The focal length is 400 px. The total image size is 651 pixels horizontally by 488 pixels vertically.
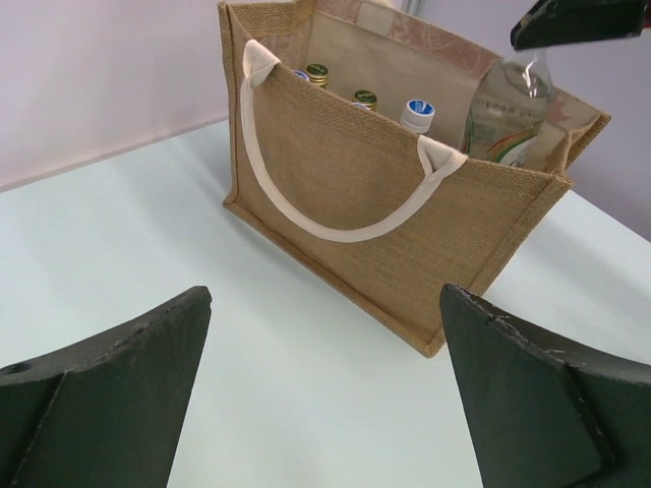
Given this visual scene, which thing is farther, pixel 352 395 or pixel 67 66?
pixel 67 66

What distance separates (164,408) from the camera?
108 mm

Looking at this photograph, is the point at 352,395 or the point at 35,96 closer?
the point at 352,395

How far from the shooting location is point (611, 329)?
515mm

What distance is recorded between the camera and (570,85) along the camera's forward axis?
67.4cm

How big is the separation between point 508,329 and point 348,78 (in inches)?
17.55

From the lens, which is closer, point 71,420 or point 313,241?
point 71,420

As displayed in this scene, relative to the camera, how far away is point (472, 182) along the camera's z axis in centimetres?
29.2

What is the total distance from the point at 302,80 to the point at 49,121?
1.292ft

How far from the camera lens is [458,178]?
293 millimetres

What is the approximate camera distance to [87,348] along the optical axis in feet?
0.291

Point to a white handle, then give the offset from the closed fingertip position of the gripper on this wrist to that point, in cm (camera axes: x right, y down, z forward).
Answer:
(339, 235), offset (1.1, -2.9, 22.6)

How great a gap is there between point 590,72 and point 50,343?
0.842 metres

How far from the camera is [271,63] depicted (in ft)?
1.047

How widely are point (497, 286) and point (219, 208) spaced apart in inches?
15.34

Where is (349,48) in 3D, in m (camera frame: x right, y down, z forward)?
(0.024, -0.231, 0.459)

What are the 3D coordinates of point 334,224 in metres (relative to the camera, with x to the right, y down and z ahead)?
(0.005, -0.023, 0.393)

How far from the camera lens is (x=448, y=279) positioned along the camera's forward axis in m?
0.375
